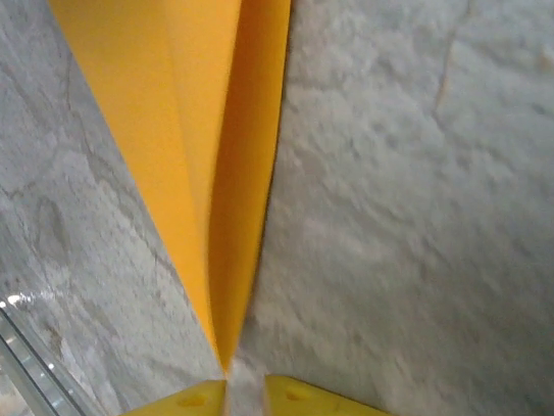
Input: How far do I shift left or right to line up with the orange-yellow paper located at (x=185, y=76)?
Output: About 13 millimeters to the left, I think.
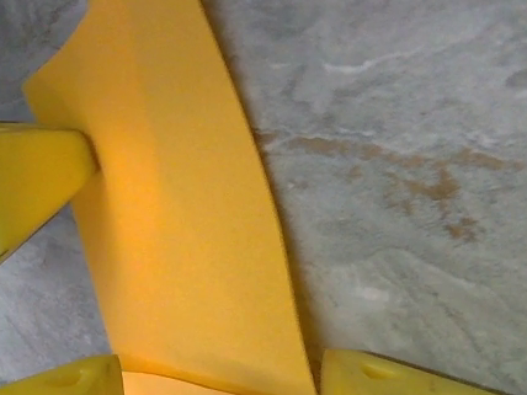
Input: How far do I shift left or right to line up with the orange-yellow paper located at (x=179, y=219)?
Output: About 10 millimeters to the left, I think.
